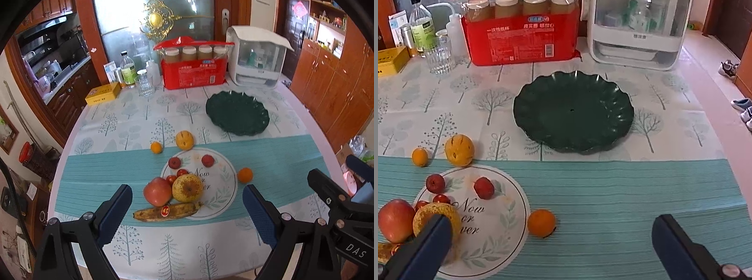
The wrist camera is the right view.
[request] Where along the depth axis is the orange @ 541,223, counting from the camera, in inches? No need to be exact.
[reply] 13 in.
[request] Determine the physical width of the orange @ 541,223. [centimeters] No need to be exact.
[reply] 4 cm.
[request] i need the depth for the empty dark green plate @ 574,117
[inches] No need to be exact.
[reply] 20 in.
